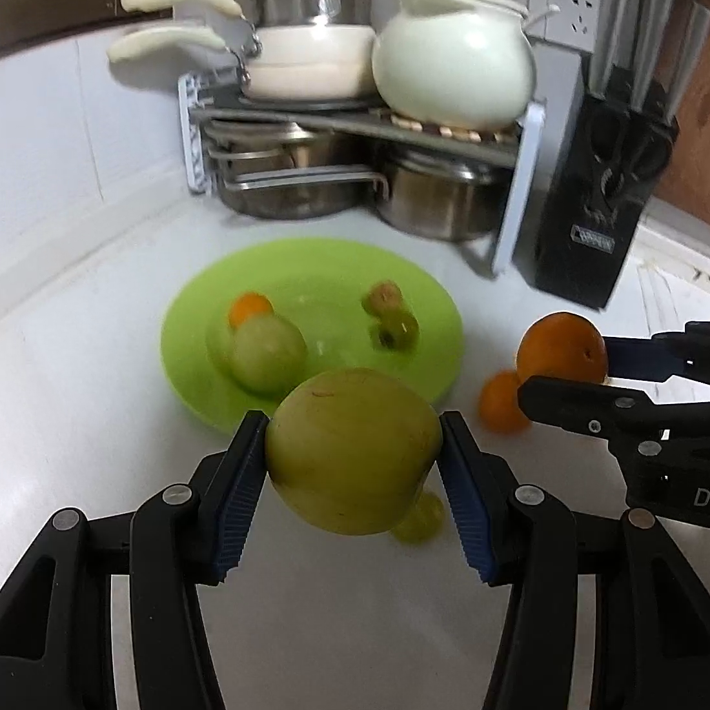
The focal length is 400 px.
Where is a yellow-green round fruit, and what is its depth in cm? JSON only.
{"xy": [351, 446], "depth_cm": 9.2}
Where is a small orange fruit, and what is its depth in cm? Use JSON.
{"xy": [498, 399], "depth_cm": 22.6}
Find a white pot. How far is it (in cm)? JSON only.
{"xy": [452, 59], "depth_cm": 26.4}
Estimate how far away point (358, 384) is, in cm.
10.6
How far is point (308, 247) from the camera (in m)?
0.367
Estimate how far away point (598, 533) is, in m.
0.063
